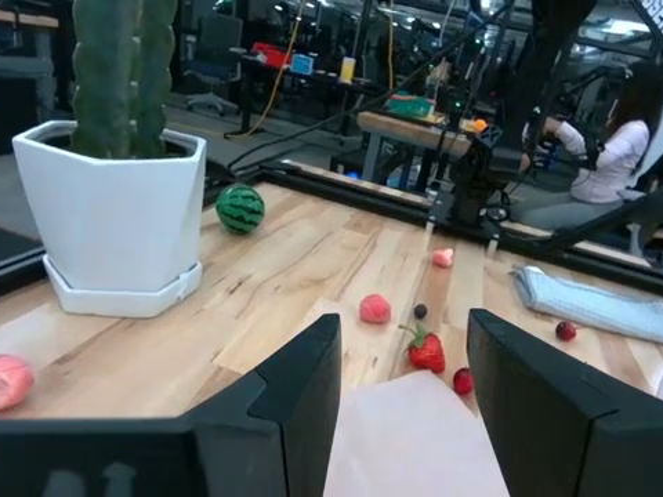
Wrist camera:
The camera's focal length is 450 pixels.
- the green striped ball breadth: 60 mm
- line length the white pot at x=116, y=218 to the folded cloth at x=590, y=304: 543 mm
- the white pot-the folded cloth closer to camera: the white pot
